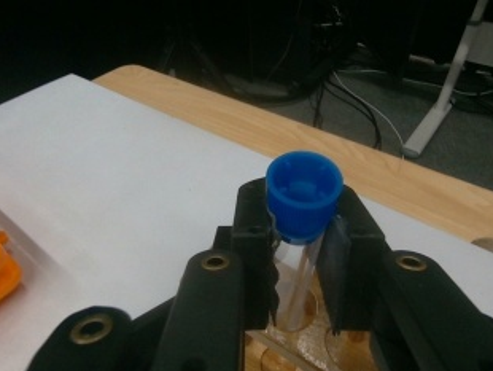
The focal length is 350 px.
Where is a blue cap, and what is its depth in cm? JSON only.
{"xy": [304, 179], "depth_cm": 7.5}
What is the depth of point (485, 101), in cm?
160.1
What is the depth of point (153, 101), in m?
0.467
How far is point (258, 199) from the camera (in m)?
0.077
